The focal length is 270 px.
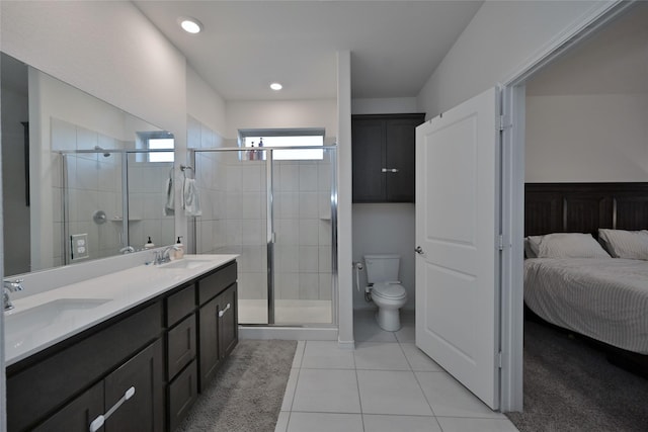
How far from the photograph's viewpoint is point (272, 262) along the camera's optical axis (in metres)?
2.84

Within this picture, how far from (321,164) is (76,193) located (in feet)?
6.48

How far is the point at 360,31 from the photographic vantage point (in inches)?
84.5

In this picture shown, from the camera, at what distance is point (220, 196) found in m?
2.95

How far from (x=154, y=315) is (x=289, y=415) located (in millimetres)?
1025

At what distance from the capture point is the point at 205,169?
2.77 meters

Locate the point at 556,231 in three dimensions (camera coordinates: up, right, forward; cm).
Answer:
(-18, 268, 310)

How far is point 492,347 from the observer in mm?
1668

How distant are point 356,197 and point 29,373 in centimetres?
272

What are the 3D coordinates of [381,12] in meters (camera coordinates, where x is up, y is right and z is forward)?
(1.47, 0.41, 1.94)

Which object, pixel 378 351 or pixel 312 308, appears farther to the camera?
pixel 312 308

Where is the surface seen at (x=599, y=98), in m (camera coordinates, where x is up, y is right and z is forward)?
(1.37, 3.22, 3.13)

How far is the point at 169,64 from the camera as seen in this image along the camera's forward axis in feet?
7.36

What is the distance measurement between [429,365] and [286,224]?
1854 millimetres

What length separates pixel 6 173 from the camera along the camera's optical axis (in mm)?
1129

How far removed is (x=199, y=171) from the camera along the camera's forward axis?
2.72m

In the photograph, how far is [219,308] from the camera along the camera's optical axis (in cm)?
193

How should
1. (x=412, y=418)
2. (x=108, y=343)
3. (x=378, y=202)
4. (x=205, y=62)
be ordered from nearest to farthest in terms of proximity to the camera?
(x=108, y=343) → (x=412, y=418) → (x=205, y=62) → (x=378, y=202)

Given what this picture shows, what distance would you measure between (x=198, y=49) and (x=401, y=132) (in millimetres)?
2166

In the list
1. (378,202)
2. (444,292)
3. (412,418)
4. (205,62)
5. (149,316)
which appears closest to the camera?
(149,316)

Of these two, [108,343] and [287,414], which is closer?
[108,343]

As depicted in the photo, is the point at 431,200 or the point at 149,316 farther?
the point at 431,200

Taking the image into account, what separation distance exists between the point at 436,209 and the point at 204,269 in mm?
1783
